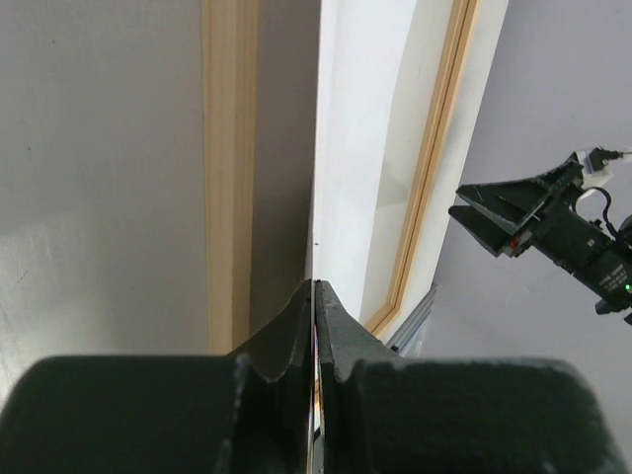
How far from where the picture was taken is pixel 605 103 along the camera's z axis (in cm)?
57.0

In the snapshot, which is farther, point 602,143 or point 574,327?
point 574,327

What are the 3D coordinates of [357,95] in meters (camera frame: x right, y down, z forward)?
(0.030, -0.112, 0.294)

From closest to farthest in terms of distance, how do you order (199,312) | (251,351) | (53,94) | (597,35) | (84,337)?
(251,351)
(53,94)
(84,337)
(199,312)
(597,35)

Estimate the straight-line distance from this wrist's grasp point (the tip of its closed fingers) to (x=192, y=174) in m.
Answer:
0.086

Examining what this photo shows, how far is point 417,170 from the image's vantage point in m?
0.460

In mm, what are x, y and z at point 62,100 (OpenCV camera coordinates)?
(-86, -48, 129)

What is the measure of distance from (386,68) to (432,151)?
0.163m

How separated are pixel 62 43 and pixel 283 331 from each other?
11.7 centimetres

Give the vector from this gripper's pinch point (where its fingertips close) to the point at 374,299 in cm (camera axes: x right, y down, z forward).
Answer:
(7.3, 5.5, 34.4)

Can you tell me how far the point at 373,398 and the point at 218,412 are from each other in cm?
1.3

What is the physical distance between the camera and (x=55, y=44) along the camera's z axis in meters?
0.122

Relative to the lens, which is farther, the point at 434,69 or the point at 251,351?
the point at 434,69

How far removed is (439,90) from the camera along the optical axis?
419 mm

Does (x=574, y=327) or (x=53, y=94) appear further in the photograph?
(x=574, y=327)

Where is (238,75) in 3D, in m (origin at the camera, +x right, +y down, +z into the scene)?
(-0.037, -0.077, 0.178)

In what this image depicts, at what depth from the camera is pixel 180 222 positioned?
191mm

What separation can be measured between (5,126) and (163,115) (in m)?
0.057

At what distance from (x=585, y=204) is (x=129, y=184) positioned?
67.1 cm

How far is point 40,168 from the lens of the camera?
0.429 feet

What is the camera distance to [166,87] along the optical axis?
159 millimetres

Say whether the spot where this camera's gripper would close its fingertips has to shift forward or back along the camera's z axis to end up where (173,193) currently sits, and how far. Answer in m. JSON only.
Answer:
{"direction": "forward", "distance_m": 0.032}

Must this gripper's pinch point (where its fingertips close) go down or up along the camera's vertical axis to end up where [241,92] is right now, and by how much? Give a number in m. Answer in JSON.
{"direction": "up", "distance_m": 0.088}

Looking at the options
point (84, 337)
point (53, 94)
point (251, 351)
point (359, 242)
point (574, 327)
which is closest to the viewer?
point (251, 351)

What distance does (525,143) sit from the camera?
646 mm

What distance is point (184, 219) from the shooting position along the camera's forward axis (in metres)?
0.192

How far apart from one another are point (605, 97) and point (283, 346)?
2.266 feet
